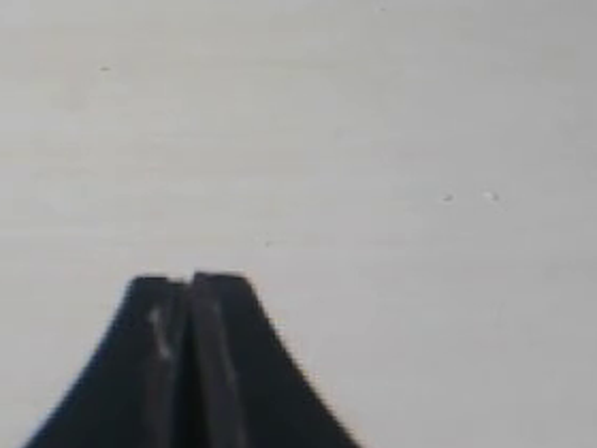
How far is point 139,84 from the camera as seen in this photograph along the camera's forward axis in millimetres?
487

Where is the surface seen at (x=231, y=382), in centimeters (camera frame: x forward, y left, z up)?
(9.4, 0.6, -1.4)

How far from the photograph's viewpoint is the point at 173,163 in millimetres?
444

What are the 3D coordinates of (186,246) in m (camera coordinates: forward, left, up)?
(0.405, 0.043, -0.009)

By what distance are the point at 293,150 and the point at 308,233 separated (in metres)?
0.054

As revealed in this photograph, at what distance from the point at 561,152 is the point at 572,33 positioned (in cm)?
11.0

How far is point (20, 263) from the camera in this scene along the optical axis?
0.389m

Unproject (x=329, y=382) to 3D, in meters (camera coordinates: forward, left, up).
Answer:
(0.361, -0.010, -0.051)

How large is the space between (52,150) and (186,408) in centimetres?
36.4

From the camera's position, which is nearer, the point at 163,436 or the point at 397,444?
the point at 163,436

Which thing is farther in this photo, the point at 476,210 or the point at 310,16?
the point at 310,16

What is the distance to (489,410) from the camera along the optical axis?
1.178ft

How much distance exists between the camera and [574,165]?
0.466 meters

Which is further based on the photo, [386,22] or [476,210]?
[386,22]

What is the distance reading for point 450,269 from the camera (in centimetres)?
40.9

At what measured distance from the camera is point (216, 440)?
8.7cm

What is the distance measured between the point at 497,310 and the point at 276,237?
0.085 meters

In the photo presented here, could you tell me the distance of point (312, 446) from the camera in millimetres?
85

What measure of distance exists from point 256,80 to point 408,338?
0.169 meters

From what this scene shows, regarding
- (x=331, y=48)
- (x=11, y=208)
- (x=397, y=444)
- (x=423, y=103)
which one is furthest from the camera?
(x=331, y=48)

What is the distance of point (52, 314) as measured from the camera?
0.372 m

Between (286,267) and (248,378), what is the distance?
306 millimetres

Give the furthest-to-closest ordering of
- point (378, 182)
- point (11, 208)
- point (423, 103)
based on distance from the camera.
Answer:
point (423, 103), point (378, 182), point (11, 208)
